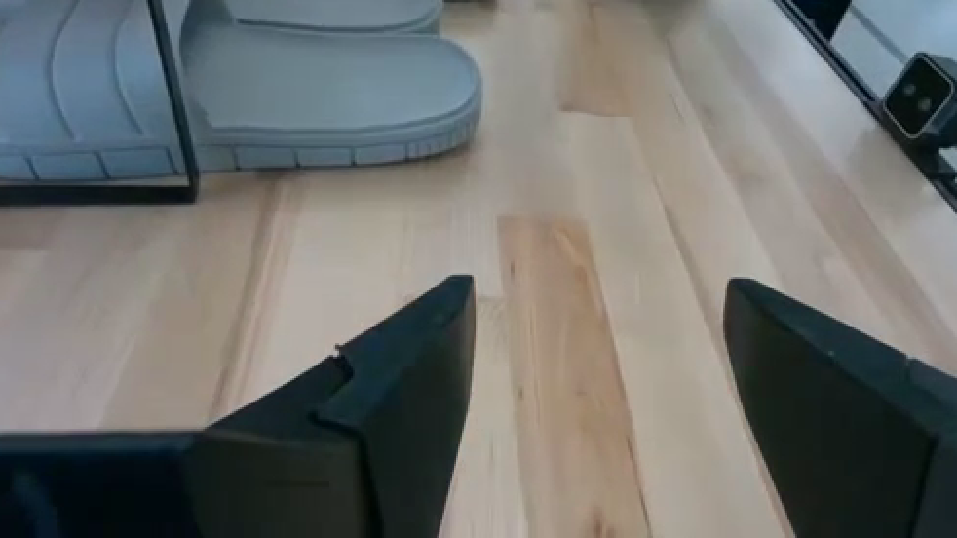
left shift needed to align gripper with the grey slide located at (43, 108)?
Yes
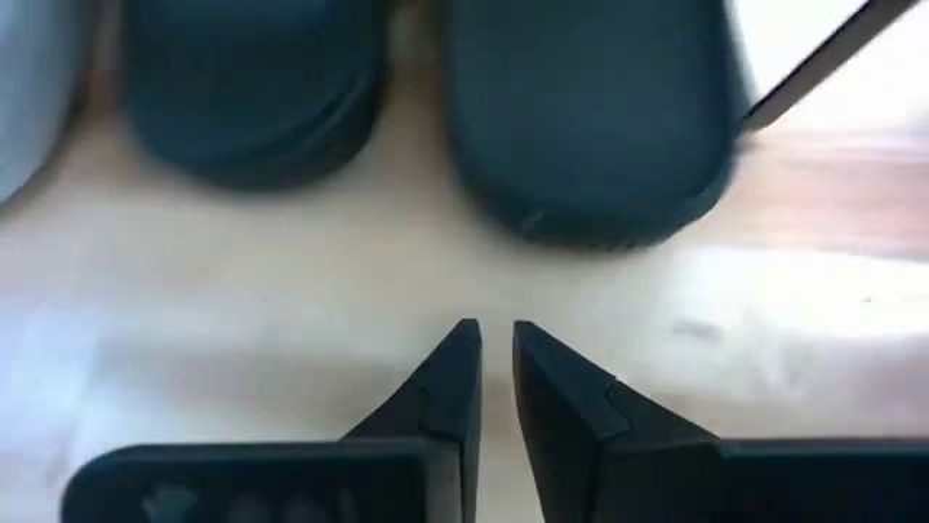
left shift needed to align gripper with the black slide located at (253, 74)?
Yes
